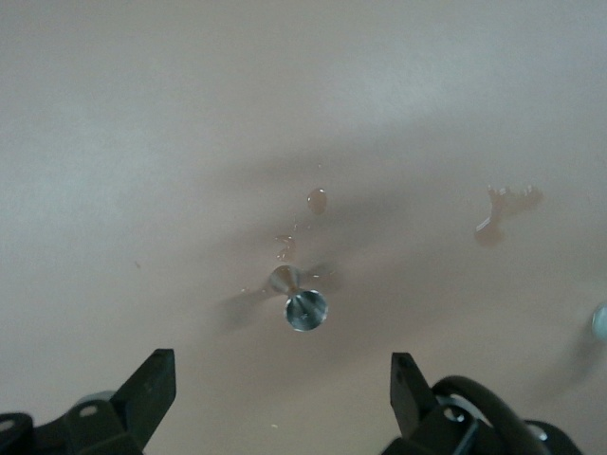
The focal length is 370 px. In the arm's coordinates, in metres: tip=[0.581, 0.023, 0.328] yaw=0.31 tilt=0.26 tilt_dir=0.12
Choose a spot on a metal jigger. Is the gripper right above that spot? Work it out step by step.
Metal jigger: at (306, 308)
Going straight down, the gripper lands at: (235, 246)
Offset right in the picture ≈ 0.070 m
Offset up in the picture ≈ -0.058 m
Picture right, in the arm's axes = (cos(yaw), sin(yaw)) = (cos(0.31), sin(0.31)) = (0.952, 0.305)
Picture up, in the arm's axes = (-sin(yaw), cos(yaw)) = (-0.305, 0.952)
Move = offset right × picture right + offset up × picture up = 0.070 × (0.952, 0.305) + (-0.058) × (-0.305, 0.952) = (0.084, -0.034) m
New position = tip + move = (0.581, 0.023) + (0.084, -0.034) = (0.665, -0.011) m
Length of the move = √(0.084² + (-0.034)²) = 0.091 m
Lined up (within 0.02 m)? 0.091 ≥ 0.02, so no
